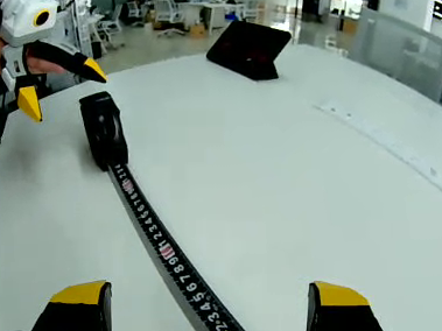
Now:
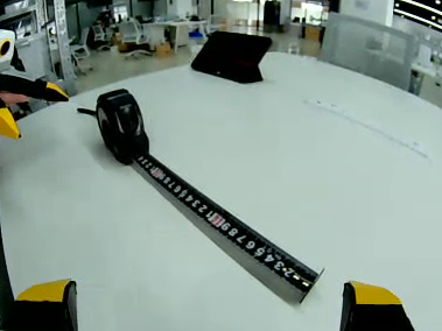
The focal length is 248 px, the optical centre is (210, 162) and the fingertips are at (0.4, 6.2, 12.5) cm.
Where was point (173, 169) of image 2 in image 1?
[141, 185]
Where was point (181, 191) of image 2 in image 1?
[143, 211]
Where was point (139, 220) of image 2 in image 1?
[99, 235]
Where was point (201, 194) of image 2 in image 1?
[158, 219]
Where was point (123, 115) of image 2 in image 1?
[98, 123]
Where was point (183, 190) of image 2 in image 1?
[145, 211]
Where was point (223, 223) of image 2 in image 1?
[172, 256]
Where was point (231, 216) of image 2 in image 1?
[180, 251]
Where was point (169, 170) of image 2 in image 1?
[137, 186]
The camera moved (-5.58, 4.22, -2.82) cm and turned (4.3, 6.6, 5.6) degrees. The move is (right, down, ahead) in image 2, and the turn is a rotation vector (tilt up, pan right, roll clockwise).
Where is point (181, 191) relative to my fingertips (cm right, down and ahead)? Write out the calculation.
Match in image 1: (143, 211)
Lens distortion: small
Corrected for the turn = (143, 211) rotated by (-4.3, -6.6, -5.6) degrees = (116, 241)
Disparity in x = 116 - 181 = -65 px
Pixels from centre = 116 - 210 = -94 px
Depth = (focal length * move right - pixels from centre * move ahead) / disparity = (248 * (-5.58) - (-94) * (-2.82)) / (-65) = (-1383.84 - 265.08) / (-65) = -1648.92 / (-65) = 25.4 cm
Right of the camera ~ -2.9 cm
Down from the camera ~ 3.1 cm
Offset = (right, down, depth) - fingertips = (-2.9, 3.1, 25.4) - (0.4, 6.2, 12.5) = (-3.3, -3.1, 12.9) cm
Between the fingers? no
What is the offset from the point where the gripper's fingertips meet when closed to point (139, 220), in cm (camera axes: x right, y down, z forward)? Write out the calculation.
Match in image 1: (99, 235)
Lens distortion: too large to triangulate
Depth ~ 22.6 cm
Right of the camera ~ -6.8 cm
Down from the camera ~ 5.6 cm
Offset = (right, down, depth) - fingertips = (-6.8, 5.6, 22.6) - (0.4, 6.2, 12.5) = (-7.2, -0.6, 10.1) cm
Between the fingers? no
